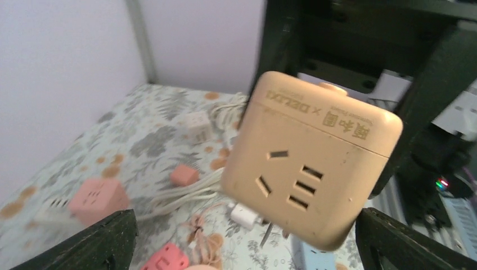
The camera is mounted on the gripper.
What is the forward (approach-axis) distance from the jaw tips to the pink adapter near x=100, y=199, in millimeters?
221
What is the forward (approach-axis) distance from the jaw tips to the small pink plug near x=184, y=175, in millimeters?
335
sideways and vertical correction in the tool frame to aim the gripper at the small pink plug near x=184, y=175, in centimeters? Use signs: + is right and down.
[-11.6, 21.0]
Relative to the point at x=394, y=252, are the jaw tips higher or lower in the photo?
higher
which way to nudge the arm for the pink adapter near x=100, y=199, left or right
left
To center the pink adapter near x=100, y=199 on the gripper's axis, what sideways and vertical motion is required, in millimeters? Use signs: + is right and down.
[-220, 177]
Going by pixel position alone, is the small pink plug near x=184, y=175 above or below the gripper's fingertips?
above
